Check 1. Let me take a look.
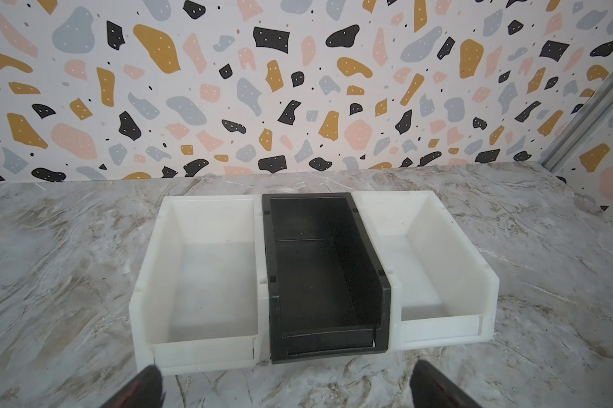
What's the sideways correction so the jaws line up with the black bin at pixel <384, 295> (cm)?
10.0 cm right
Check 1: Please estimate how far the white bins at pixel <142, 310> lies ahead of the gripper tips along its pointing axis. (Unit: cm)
About 11.3 cm
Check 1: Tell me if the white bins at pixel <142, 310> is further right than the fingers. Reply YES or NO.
NO
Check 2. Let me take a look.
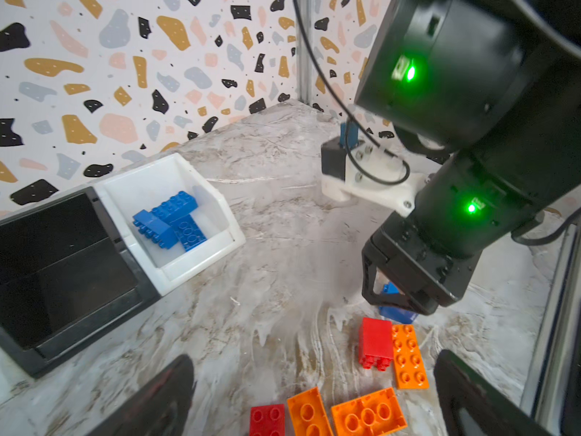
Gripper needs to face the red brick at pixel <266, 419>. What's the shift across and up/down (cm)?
4.1 cm left; 16.2 cm down
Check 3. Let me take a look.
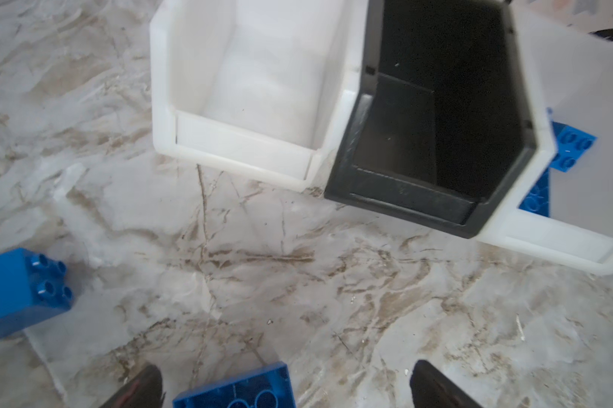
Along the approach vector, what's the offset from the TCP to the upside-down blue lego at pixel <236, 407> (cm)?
About 2.6 cm
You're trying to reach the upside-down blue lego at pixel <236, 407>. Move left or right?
Left
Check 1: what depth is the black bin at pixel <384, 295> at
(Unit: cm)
About 24.7 cm
